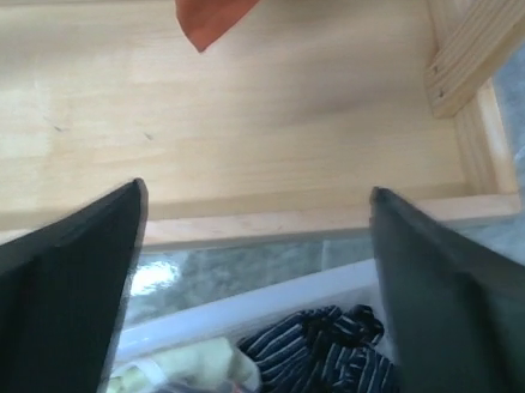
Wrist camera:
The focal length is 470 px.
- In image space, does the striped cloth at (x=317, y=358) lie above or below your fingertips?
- Below.
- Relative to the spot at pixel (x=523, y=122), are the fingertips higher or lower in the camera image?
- Lower.
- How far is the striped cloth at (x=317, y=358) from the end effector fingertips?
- 17.2cm.
